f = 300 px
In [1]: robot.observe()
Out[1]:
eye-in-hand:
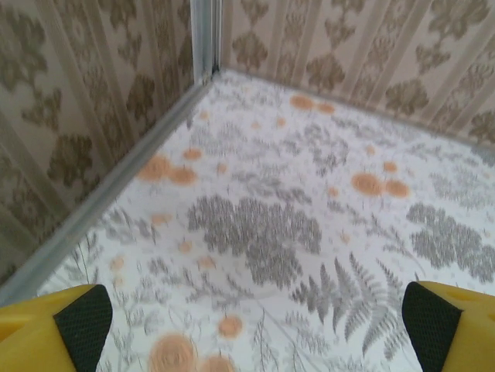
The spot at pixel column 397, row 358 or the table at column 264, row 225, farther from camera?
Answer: table at column 264, row 225
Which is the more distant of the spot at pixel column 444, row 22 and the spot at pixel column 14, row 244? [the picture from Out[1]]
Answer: spot at pixel column 444, row 22
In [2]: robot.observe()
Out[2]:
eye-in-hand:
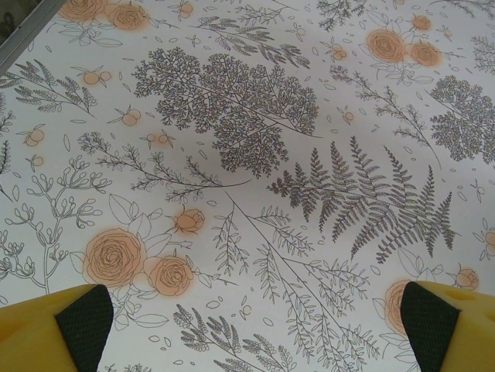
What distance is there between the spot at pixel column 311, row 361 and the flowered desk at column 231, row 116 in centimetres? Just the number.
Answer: 19.0
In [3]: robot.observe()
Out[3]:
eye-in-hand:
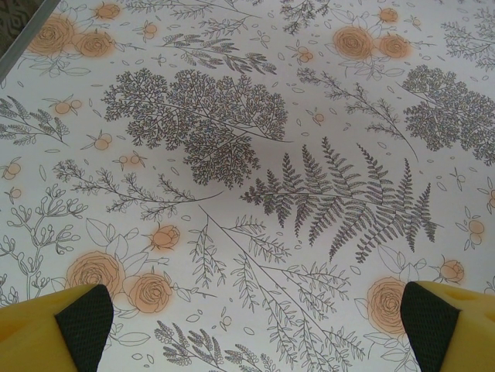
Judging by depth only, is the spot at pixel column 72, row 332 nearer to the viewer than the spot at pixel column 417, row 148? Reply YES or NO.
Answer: YES.
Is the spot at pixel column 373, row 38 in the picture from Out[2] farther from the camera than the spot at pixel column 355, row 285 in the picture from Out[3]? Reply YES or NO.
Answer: YES.
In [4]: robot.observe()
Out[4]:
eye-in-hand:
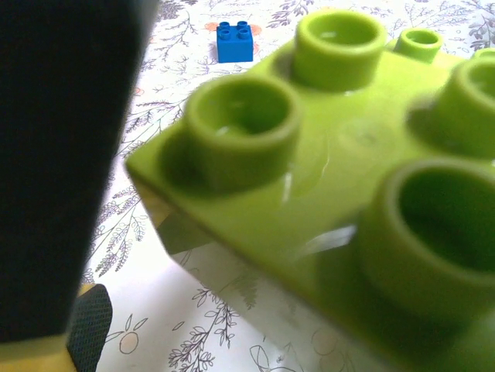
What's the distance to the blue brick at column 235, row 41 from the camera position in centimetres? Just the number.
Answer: 25.9
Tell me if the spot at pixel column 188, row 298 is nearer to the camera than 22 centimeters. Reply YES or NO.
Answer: YES.
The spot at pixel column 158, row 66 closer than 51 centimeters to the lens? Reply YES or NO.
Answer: YES.
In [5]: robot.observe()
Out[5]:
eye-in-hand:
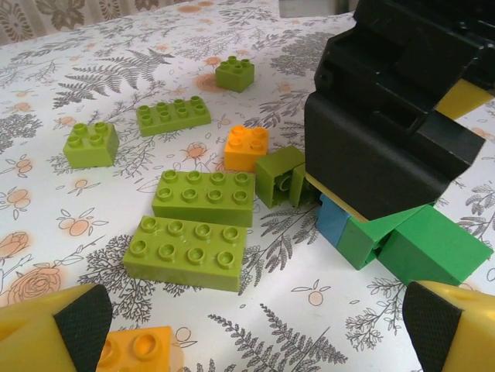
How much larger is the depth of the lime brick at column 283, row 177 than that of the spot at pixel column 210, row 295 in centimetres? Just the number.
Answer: 2.8
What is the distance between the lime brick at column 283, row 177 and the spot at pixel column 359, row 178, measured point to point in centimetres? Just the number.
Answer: 7.8
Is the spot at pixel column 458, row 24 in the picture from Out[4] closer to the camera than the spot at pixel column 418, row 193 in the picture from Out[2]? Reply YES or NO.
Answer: NO.
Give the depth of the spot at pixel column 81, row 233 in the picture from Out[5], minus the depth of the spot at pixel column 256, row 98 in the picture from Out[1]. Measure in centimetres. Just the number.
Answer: -30.3
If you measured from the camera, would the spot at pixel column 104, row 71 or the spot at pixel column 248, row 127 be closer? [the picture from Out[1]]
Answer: spot at pixel column 104, row 71
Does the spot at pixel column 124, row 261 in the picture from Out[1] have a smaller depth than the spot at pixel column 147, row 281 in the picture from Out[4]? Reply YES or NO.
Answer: NO.
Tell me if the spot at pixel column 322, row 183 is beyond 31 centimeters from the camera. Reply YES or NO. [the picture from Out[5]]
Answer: NO.
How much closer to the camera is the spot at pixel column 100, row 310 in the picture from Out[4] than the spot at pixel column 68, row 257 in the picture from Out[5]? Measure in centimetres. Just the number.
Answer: 9.2
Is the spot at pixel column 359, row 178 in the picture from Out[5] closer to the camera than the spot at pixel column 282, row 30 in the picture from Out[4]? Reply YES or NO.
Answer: YES.
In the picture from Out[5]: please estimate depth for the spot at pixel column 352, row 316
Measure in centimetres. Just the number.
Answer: 16.1
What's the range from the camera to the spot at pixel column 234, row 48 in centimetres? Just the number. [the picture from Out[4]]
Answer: 26.3
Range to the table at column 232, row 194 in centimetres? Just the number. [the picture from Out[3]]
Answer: 23.7
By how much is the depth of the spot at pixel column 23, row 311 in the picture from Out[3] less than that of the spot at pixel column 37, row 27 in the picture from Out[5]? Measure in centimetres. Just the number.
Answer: 37.3
